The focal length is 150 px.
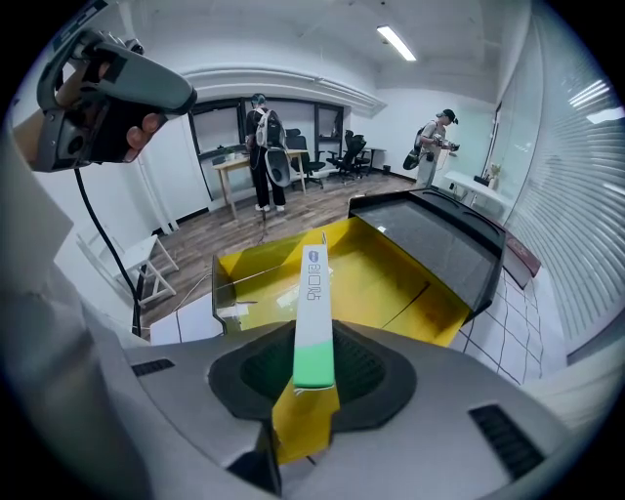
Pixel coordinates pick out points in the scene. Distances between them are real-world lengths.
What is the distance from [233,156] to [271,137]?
3.201 feet

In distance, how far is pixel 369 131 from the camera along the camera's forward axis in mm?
3522

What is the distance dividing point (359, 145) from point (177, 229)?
3626 millimetres

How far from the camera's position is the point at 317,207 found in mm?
2122

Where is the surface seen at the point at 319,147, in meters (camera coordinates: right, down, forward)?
(0.129, -2.572, 3.305)

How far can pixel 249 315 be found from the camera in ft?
0.507

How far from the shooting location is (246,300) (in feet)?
0.555

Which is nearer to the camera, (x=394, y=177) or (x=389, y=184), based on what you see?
(x=389, y=184)

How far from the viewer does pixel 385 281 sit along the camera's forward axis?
0.184m

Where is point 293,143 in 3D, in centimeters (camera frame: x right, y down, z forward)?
(-41.5, -208.0, 250.4)

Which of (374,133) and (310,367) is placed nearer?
(310,367)

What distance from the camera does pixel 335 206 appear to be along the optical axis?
2.140 m

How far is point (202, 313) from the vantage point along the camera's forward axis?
15.6cm

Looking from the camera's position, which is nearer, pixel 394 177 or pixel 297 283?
pixel 297 283

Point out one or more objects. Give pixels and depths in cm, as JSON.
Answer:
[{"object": "open box", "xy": [391, 278], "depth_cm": 18.7}]

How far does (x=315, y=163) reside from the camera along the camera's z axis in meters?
2.622

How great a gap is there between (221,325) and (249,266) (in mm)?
82

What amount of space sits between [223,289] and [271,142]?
5.765 ft
